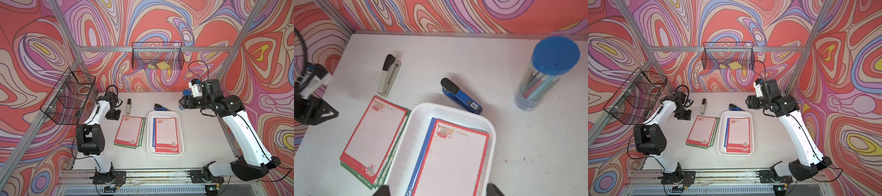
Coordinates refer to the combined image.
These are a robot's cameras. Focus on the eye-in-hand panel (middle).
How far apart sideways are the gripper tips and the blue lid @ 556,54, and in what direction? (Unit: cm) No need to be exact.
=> In the left-right direction, the blue lid @ 556,54 is displaced from the claw by 20 centimetres to the right.
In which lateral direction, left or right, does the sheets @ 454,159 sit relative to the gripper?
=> The side of the gripper that the sheets @ 454,159 is on is the right.
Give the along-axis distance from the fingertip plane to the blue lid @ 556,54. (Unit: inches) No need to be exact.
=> Measured along the approach axis, the fingertips are short of the blue lid @ 556,54 by 8 inches.
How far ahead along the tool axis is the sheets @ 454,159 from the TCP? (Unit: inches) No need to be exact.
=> The gripper's remaining advance to be level with the sheets @ 454,159 is 11 inches.
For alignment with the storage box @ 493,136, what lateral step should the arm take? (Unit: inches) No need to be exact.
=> Laterally, the storage box @ 493,136 lies away from the gripper tips by 5 inches to the right.
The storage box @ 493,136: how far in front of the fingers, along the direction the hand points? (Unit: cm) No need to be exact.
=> Depth-wise, along the approach, the storage box @ 493,136 lies in front of the fingers by 24 centimetres.
